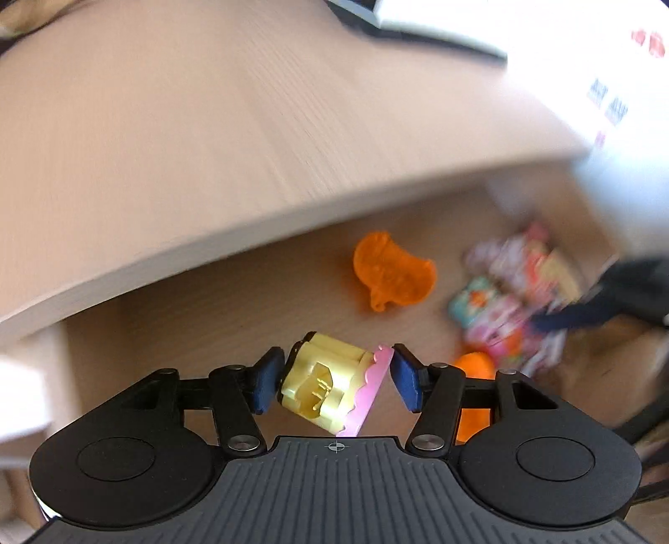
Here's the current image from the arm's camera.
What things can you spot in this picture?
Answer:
There is a gripper holding a small toy-like piece, an open drawer with a few plastic pieces and some colourful patterned items, and a pale wooden top above it.
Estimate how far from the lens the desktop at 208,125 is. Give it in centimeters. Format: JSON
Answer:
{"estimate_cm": 10.2}
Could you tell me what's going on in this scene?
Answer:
A two-fingered gripper is holding a small object over an open wooden drawer. Inside the drawer are some plastic pieces and a cluster of colourful patterned items. Part of a second dark gripper or arm reaches in from the right.
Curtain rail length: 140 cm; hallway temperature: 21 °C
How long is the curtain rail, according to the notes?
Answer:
140 cm
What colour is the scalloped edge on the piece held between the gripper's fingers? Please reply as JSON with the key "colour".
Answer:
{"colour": "pink"}
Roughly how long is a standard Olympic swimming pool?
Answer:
50 metres
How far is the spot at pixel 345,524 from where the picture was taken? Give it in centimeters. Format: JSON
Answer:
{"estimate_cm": 3.8}
